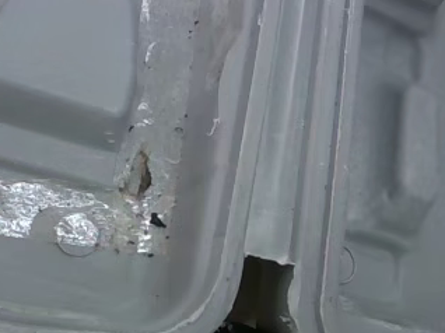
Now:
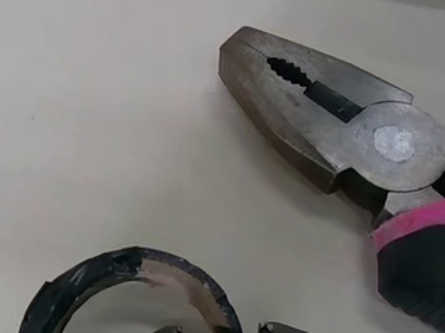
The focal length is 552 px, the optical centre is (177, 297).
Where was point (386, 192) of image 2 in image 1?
out of view
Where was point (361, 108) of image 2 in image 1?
out of view
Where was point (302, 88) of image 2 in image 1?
out of view
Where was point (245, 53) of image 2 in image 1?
out of view
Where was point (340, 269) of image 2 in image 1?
out of view
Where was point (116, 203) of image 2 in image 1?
out of view
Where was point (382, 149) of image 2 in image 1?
out of view
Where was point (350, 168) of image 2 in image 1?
out of view
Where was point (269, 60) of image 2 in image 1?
out of view
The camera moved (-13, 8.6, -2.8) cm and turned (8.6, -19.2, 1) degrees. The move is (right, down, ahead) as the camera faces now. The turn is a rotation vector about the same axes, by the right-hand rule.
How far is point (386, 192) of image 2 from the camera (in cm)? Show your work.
In image 1: out of view, so can't triangulate
Depth by eye ≈ 11.2 cm
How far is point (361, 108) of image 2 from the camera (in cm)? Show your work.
In image 1: out of view, so can't triangulate
Depth by eye ≈ 11.7 cm
